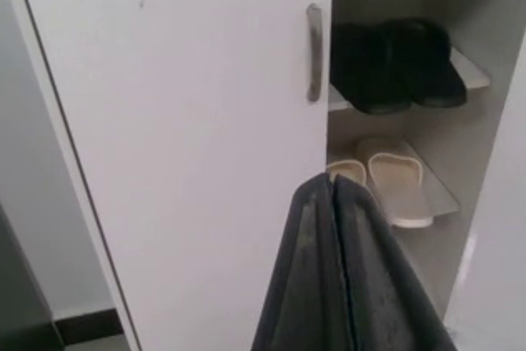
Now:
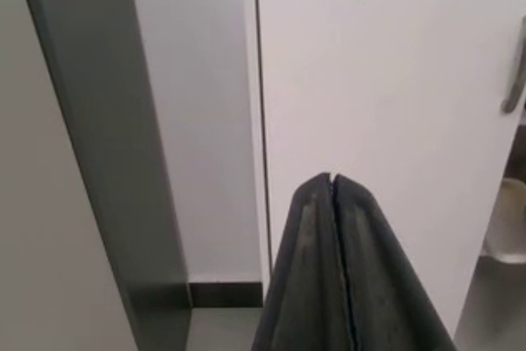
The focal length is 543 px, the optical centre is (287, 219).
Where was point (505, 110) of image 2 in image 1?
[310, 99]
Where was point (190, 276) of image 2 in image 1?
[54, 314]
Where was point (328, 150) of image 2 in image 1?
[149, 163]
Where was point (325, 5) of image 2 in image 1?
[107, 18]
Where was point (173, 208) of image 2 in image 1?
[18, 247]
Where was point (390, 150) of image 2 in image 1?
[211, 153]
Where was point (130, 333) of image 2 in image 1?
out of view
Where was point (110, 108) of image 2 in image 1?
out of view
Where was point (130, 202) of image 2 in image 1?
out of view
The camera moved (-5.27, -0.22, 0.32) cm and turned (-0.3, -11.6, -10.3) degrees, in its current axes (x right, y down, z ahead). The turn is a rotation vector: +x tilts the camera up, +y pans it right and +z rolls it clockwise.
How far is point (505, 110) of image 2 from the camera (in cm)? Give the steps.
Match in image 1: (310, 99)
Lens distortion: small
Without the rotation = (310, 99) rotated by (0.3, 11.6, 10.3) degrees = (445, 108)
Parallax in x = 445 - 505 = -60 px
Pixels from centre = 445 - 287 = 158 px
Depth = (focal length * move right - pixels from centre * move ahead) / parallax = (543 * (-5.27) - 158 * 0.32) / (-60) = (-2861.61 - 50.56) / (-60) = -2912.17 / (-60) = 48.5 cm
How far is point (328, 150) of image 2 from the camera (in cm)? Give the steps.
Match in image 1: (149, 163)
Lens distortion: small
Without the rotation = (149, 163) rotated by (0.3, 11.6, 10.3) degrees = (273, 148)
Parallax in x = 273 - 328 = -55 px
Pixels from centre = 273 - 287 = -14 px
Depth = (focal length * move right - pixels from centre * move ahead) / parallax = (543 * (-5.27) - (-14) * 0.32) / (-55) = (-2861.61 - (-4.48)) / (-55) = -2857.13 / (-55) = 51.9 cm
